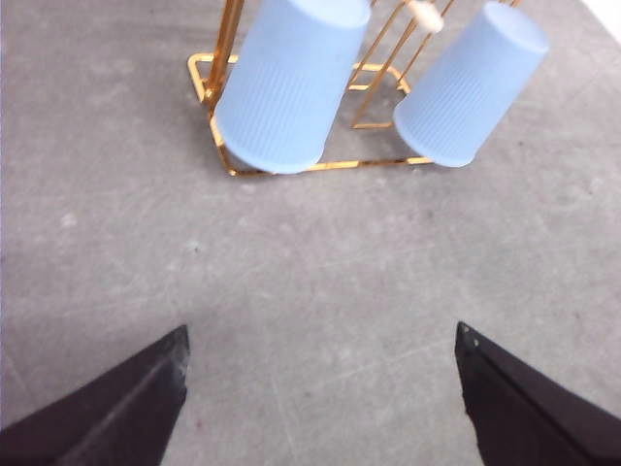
Jaw opening for the blue cup seen at (458, 102) (mm)?
Answer: 70 mm.
How far away from the viewer does the blue cup seen at (458, 102) sit (mm)?
Answer: 354 mm.
